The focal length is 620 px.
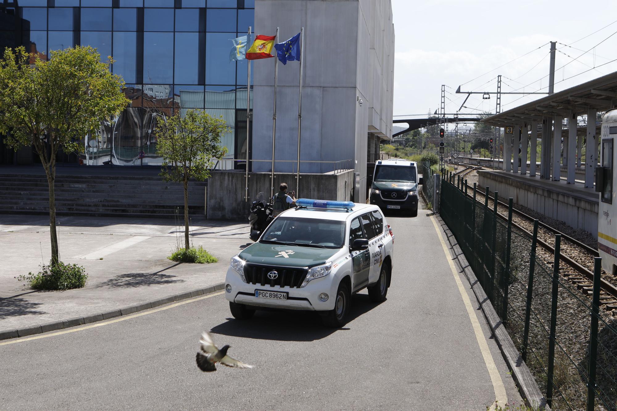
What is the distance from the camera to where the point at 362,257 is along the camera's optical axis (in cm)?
1012

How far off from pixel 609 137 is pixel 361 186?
25.6m

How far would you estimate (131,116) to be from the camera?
1503 inches

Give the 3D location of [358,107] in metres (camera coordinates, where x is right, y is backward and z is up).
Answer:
(2.45, -30.69, 4.81)

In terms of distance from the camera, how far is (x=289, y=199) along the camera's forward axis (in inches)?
659

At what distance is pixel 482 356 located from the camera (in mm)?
8055

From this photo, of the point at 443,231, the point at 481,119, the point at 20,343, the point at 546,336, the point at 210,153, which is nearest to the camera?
the point at 546,336

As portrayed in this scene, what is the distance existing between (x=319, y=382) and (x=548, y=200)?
2390cm

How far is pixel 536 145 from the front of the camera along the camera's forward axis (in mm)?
48031

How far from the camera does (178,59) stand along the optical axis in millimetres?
37781

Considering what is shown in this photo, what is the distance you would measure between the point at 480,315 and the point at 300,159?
18746 millimetres

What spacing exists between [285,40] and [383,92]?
30.2 metres

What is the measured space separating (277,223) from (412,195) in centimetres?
1831

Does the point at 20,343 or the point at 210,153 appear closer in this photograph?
the point at 20,343

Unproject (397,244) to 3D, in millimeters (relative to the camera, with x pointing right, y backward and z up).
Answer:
(2752, -19344, -1216)

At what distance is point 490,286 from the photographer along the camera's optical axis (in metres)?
11.0

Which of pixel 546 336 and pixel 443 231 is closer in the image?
pixel 546 336

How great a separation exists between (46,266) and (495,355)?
826 centimetres

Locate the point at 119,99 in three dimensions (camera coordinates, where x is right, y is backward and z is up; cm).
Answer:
(-357, -1181, 202)

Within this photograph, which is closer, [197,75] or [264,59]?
[264,59]

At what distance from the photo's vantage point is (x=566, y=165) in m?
68.3

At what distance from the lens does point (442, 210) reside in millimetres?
28250

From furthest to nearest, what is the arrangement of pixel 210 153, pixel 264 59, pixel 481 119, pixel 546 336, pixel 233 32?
pixel 481 119 → pixel 233 32 → pixel 264 59 → pixel 210 153 → pixel 546 336
